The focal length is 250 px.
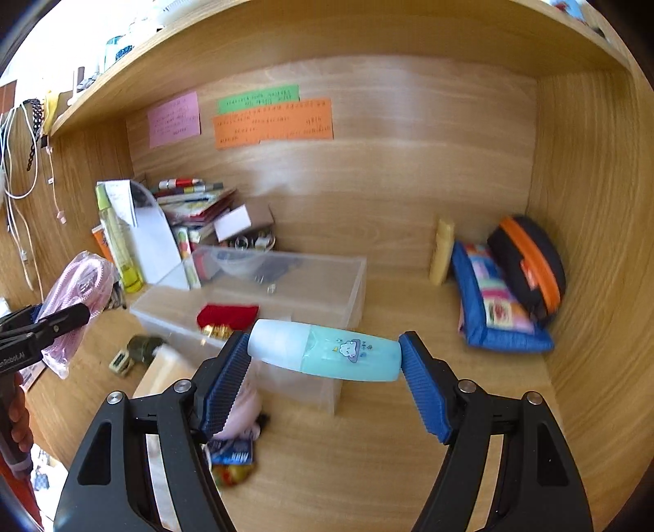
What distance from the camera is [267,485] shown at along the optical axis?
0.495 ft

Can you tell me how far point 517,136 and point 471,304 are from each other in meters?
0.264

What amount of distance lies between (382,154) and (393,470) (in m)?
0.380

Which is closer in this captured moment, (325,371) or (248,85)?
(325,371)

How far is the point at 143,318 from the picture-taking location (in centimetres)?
23.3

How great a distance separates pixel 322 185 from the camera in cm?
37.9

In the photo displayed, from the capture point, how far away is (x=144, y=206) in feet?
1.038

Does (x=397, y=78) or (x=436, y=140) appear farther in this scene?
(x=436, y=140)

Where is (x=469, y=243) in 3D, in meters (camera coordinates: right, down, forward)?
(0.238, -0.047, 0.362)

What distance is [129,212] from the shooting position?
27.2 cm

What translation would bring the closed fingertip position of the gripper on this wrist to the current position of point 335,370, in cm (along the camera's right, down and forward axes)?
(0.4, 0.6, -2.6)

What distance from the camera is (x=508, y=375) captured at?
0.217m

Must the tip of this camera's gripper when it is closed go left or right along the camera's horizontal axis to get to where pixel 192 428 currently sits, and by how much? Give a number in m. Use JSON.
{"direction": "left", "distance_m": 0.040}

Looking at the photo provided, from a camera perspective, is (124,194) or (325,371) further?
(124,194)

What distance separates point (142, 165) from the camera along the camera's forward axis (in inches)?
16.57

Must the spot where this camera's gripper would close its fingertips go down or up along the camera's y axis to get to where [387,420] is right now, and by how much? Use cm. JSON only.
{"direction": "down", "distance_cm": 10.3}

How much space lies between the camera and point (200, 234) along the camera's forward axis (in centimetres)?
35.9

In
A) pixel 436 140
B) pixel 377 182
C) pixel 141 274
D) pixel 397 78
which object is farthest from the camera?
pixel 141 274

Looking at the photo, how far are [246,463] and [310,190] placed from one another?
37.1 centimetres

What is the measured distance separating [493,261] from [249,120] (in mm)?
424

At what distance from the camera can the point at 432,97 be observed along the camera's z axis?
26.3 cm

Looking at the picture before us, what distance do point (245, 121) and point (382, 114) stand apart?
215 millimetres

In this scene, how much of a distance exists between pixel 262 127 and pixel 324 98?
10.9cm

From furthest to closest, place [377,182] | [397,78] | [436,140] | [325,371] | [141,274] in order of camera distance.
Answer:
[141,274]
[377,182]
[436,140]
[397,78]
[325,371]

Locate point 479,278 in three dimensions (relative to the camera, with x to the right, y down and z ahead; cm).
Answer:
(19.3, 0.8, 26.9)

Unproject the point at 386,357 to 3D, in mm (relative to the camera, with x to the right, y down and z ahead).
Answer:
(28, 38, 105)

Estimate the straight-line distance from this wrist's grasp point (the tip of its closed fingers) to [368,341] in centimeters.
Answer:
2.9
